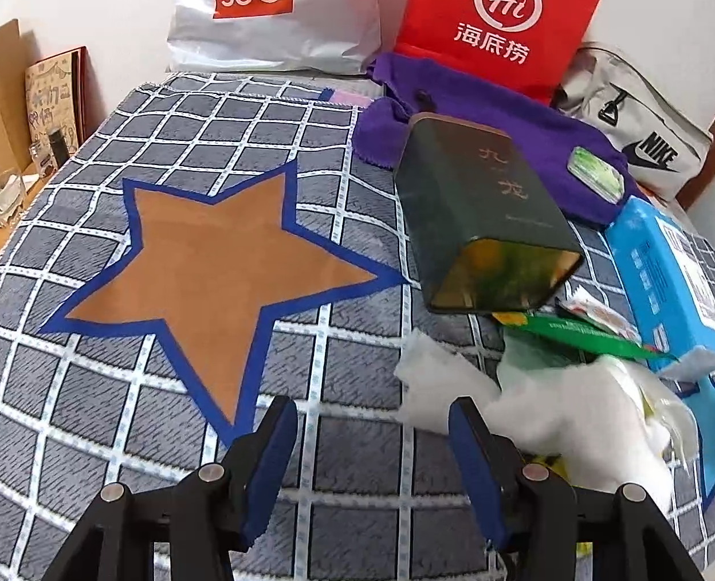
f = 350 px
(1) Estimate, in the real 3D scene, the distance from the point at column 243, row 366 to the point at column 387, row 172.
Solution: Approximately 0.185 meters.
(2) Which has the larger distance to the camera, the point at column 237, row 370 or the point at column 256, row 475?
Solution: The point at column 237, row 370 is deeper.
(3) camera to the point at column 387, row 172 distance pls
Solution: Close to 0.265 meters.
